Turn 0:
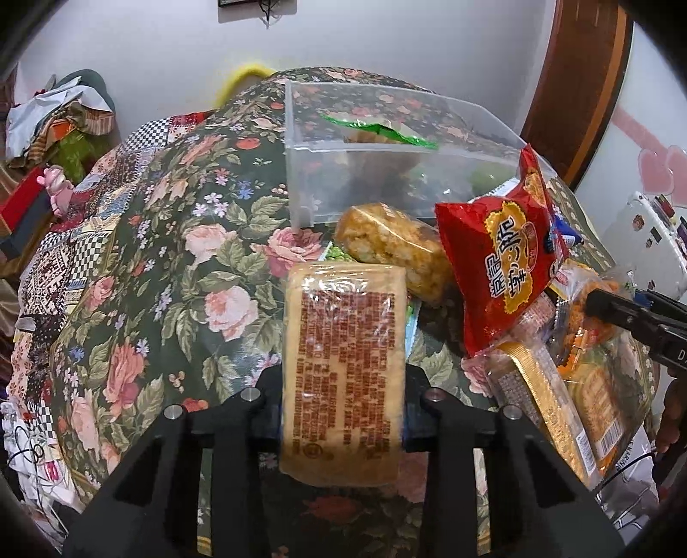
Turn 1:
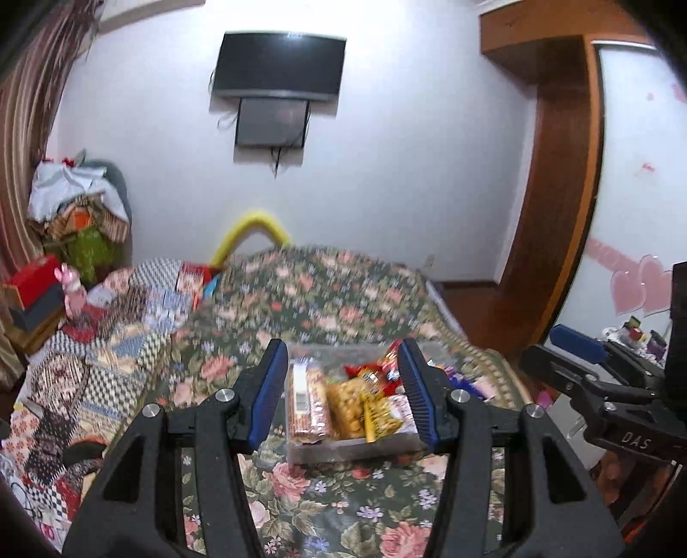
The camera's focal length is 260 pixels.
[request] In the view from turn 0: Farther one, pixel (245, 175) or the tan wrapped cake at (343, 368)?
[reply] pixel (245, 175)
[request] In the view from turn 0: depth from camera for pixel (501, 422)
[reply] 6.1 centimetres
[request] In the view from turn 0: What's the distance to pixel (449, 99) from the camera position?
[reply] 25.3 centimetres
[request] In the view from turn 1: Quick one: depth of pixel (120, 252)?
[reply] 116.9 centimetres
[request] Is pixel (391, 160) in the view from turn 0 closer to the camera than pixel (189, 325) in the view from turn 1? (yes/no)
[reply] yes
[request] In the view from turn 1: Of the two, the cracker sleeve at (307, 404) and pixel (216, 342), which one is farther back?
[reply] pixel (216, 342)
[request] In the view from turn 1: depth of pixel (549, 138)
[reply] 142.5 centimetres
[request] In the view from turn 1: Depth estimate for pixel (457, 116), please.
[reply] 148.4 centimetres
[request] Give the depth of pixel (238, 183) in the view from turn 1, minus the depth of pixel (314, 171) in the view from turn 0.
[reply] 122.8 centimetres
